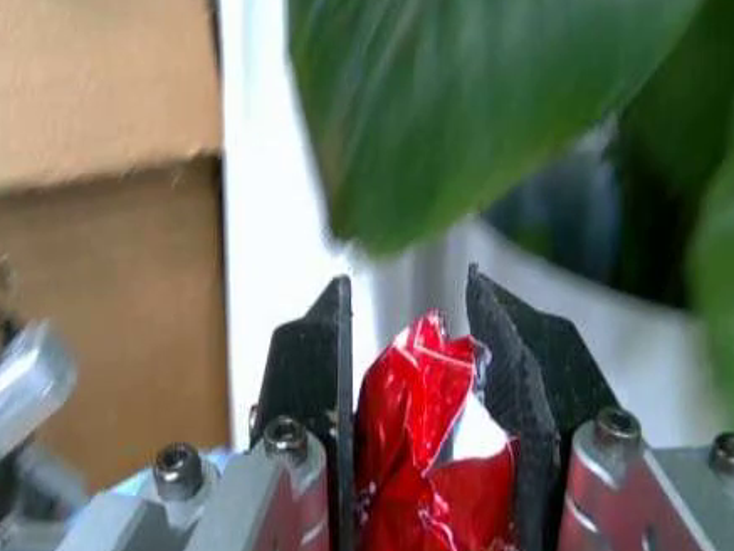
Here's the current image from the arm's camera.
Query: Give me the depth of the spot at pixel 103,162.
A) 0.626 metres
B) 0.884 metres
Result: A) 0.626 metres
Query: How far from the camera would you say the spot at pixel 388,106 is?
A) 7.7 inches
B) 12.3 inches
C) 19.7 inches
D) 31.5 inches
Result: A) 7.7 inches
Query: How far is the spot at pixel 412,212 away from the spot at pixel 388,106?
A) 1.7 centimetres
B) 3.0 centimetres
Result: B) 3.0 centimetres
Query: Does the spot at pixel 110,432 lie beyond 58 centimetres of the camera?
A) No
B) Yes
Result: B) Yes
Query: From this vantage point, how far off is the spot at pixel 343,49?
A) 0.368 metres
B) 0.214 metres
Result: B) 0.214 metres
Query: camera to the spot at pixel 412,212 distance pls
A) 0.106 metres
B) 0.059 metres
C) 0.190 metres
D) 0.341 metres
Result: C) 0.190 metres
